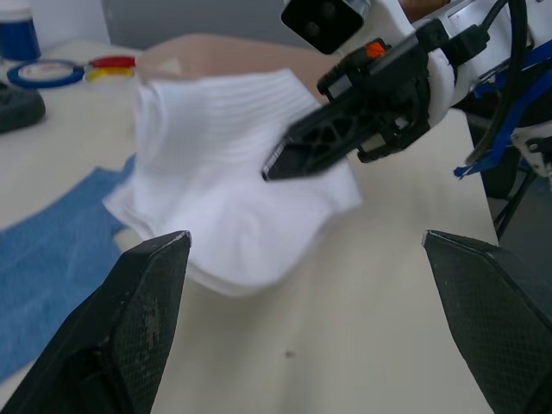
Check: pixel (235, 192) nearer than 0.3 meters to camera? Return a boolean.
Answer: true
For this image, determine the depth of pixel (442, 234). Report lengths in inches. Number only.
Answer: 3.6
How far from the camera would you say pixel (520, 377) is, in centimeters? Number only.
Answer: 6.1
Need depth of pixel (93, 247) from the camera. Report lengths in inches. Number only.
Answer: 10.6
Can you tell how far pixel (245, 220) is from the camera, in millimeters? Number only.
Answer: 167
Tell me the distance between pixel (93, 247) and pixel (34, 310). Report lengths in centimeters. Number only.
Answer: 5.8
